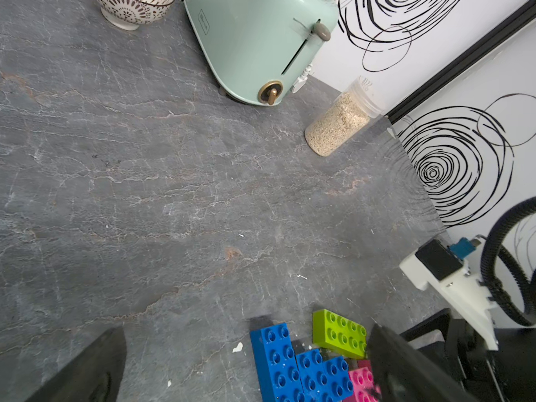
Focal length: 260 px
[request] In the tool frame, what's the up-or-down component of the offset to the blue bricks at column 294, row 377 from the tool axis?
[a] 156 mm down
[b] 156 mm up
[reply] [a]
[request] The blue bricks at column 294, row 377 — how far ahead of the fingertips along the approach axis?
[a] 122 mm
[b] 75 mm
[c] 47 mm
[reply] [b]
[request] how much to nudge the hand left or right for the blue bricks at column 294, row 377
[a] 43 mm to the left
[b] 43 mm to the right
[reply] [b]
